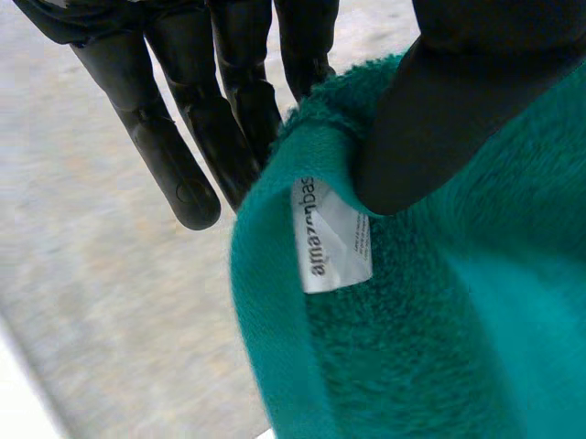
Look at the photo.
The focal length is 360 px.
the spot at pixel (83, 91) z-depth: 25.2 inches.
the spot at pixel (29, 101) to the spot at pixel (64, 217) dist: 8.3 inches.
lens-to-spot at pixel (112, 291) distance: 24.6 inches.
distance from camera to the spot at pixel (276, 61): 28.2 inches.
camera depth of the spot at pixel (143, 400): 24.4 inches.
